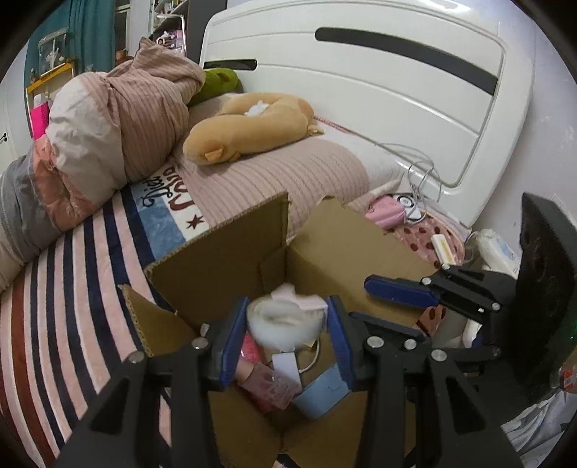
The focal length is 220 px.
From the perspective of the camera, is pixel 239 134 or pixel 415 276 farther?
pixel 239 134

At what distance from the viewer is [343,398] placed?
150 mm

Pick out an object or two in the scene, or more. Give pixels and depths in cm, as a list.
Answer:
- white round container [284,324]: 10.4 cm
- open cardboard box [224,248]: 16.9 cm

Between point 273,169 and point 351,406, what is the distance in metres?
0.35

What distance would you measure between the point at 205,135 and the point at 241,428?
0.45 metres

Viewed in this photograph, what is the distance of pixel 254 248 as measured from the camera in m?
0.20

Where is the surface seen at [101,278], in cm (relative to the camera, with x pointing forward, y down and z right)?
(29.7, 6.4, -34.3)

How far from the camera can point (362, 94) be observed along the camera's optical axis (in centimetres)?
46.8

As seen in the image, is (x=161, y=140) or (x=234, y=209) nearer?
(x=234, y=209)

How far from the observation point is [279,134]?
425 millimetres

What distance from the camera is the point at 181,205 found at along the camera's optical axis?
1.430 feet

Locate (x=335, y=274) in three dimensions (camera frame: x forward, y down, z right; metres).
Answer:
(0.200, 0.029, 0.044)

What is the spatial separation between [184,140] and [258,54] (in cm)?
51.0

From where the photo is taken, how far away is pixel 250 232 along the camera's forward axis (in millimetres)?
179

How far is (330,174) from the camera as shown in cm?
36.0

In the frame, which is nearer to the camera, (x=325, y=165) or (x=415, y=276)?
(x=415, y=276)

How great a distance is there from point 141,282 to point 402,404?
1.250 ft

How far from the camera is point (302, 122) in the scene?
0.46 metres
